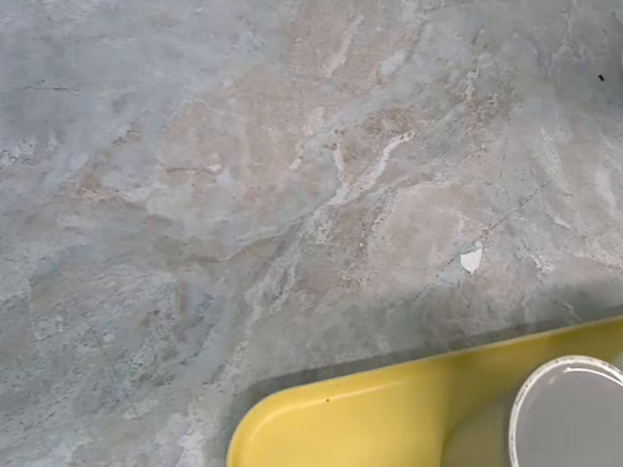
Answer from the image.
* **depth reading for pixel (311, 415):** 320 millimetres.
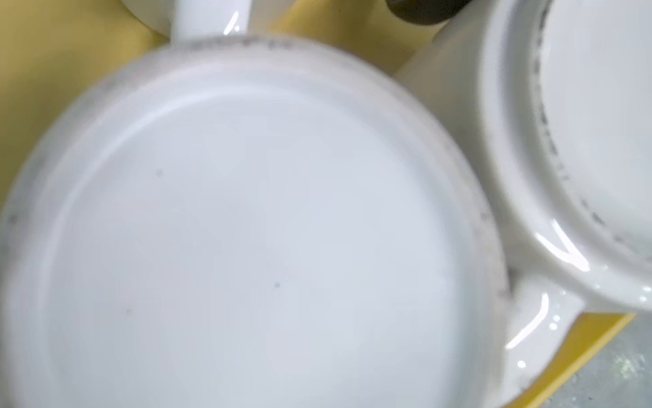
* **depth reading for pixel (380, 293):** 63 millimetres.
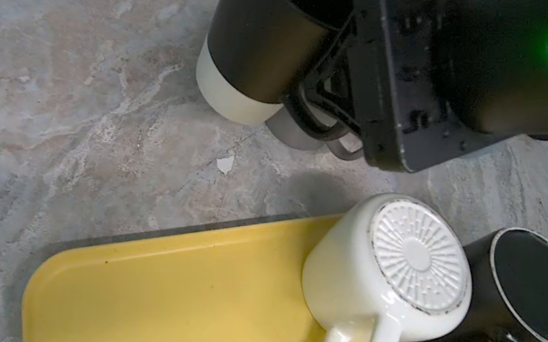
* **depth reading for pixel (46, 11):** 366 millimetres.
